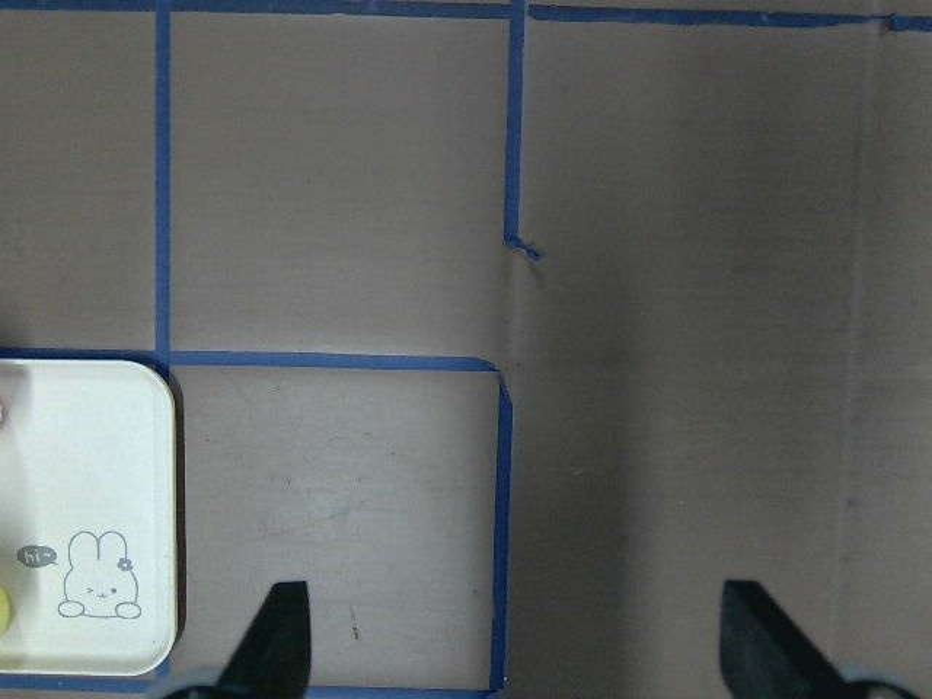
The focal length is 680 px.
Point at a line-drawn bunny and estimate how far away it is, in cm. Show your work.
Pixel: (102, 589)
Edge pixels: (99, 616), (101, 534)
Span in the image = √((101 − 99)² + (616 − 534)²) = 82 px
Physical span ≈ 5.9 cm
Depth = focal length × physical span ÷ span in the image = 680 × 5.9 ÷ 82 = 48.9 cm
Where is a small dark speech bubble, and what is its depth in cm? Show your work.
Pixel: (34, 557)
Edge pixels: (18, 556), (56, 556)
Span in the image = 56 − 18 = 38 px
Physical span ≈ 2.7 cm
Depth = focal length × physical span ÷ span in the image = 680 × 2.7 ÷ 38 = 48.3 cm
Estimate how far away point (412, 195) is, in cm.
46.5
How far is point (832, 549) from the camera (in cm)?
48.0
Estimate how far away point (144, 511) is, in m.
0.476
